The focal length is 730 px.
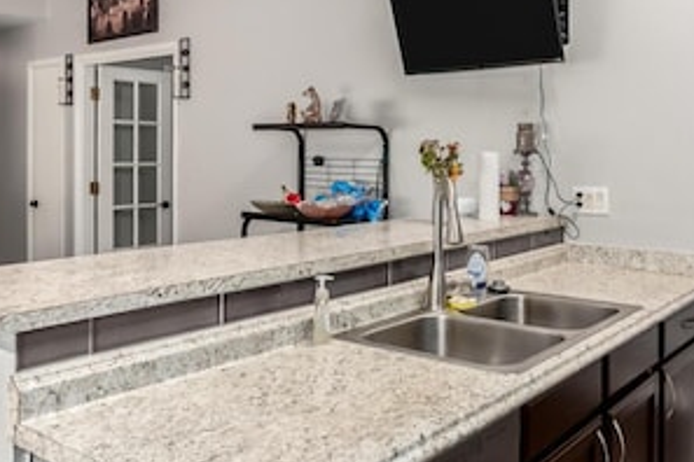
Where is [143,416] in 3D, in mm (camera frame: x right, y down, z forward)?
(-347, 318, 1405)

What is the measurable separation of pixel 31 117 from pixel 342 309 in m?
4.92

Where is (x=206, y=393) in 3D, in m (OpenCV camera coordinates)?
(-0.26, 0.30, 1.51)

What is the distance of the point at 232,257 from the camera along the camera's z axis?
195cm

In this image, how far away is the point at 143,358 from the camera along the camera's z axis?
5.06 feet

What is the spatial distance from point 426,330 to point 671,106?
1339mm

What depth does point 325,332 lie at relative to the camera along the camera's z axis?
6.02 feet

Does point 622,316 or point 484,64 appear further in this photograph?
point 484,64

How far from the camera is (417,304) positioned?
2175mm

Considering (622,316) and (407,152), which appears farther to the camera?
(407,152)

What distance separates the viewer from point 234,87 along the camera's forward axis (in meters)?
4.43

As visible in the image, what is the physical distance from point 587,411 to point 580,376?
0.37 ft

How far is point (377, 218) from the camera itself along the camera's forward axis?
340 cm

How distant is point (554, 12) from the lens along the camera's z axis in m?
2.67

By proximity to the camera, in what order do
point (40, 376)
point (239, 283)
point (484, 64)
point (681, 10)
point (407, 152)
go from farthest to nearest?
point (407, 152)
point (484, 64)
point (681, 10)
point (239, 283)
point (40, 376)

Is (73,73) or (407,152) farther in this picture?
(73,73)

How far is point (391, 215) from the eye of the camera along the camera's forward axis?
143 inches

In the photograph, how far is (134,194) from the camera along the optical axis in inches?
235

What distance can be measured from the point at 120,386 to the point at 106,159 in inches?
176

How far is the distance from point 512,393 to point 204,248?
1050mm

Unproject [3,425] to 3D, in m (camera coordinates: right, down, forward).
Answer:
(-0.59, 0.33, 1.45)

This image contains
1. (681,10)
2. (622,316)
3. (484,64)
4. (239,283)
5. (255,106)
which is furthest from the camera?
(255,106)

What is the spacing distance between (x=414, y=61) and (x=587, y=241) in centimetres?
111
